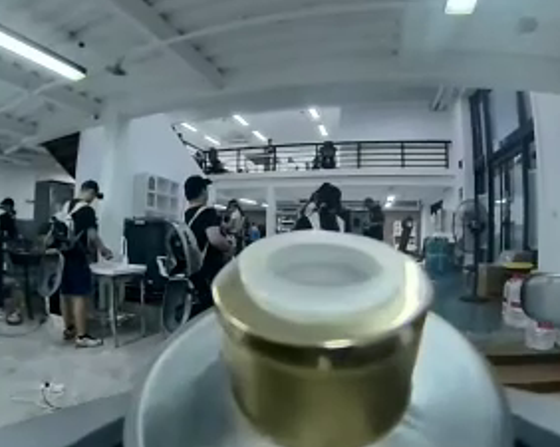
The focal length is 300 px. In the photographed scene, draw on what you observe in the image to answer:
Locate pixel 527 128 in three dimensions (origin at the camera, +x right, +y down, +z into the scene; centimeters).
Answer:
(379.8, -153.2, 366.9)

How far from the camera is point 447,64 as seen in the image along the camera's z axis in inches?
93.70

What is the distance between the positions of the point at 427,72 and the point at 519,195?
3.334 m

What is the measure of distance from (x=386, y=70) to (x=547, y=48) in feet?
5.243

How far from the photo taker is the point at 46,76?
2.721 meters

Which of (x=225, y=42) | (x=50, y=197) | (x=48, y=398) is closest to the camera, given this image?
(x=48, y=398)

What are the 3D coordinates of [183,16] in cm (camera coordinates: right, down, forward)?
(-80.1, -167.4, 213.2)

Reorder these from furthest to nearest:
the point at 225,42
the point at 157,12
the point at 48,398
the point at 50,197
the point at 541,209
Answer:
the point at 50,197, the point at 541,209, the point at 225,42, the point at 157,12, the point at 48,398

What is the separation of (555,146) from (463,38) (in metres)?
1.943

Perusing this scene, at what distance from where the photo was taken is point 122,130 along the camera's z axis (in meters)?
3.646

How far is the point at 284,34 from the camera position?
239.9cm

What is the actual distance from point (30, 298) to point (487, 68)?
239.23 inches

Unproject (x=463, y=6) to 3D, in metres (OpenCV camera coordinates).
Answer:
(1.058, -1.305, 1.366)

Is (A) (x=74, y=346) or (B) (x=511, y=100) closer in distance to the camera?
(A) (x=74, y=346)

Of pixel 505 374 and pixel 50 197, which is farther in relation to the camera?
pixel 50 197

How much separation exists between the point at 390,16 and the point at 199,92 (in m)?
2.108

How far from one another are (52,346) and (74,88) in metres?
2.921

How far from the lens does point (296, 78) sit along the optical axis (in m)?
2.833

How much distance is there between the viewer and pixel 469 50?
7.539 feet

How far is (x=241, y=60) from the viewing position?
111.23 inches

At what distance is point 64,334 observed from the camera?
2.766 metres

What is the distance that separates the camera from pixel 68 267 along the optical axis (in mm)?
2804
